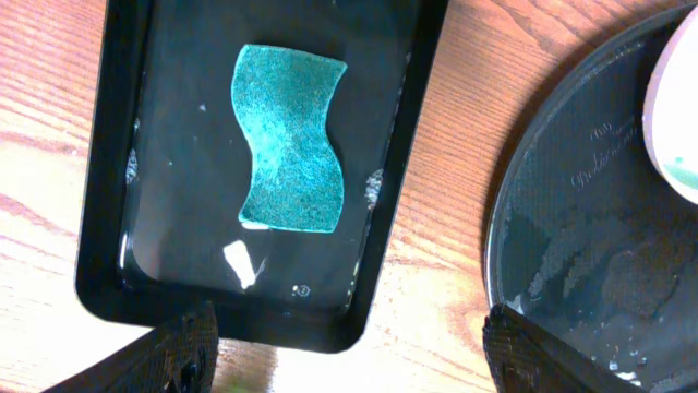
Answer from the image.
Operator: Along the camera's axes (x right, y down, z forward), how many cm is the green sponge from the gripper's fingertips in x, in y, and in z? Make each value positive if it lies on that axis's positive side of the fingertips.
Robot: -4.0, -10.7, 12.2
